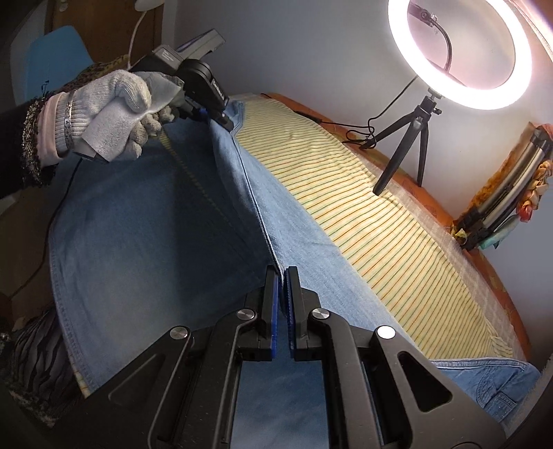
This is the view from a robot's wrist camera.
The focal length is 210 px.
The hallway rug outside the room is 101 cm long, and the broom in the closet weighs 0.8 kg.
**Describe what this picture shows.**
A gripper's dark jaws and a device held in a gloved hand are at a large piece of blue fabric draped over a surface with a yellow striped cloth, with a lit ring light on a tripod behind.

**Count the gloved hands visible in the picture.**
There is one gloved hand.

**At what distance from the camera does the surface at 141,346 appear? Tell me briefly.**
0.15 m from the camera.

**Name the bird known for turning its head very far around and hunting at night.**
An owl

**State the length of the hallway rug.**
The hallway rug is 101 cm long.

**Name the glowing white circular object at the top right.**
It is a ring light.

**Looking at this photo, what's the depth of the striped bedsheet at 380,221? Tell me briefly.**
About 0.31 m from the camera.

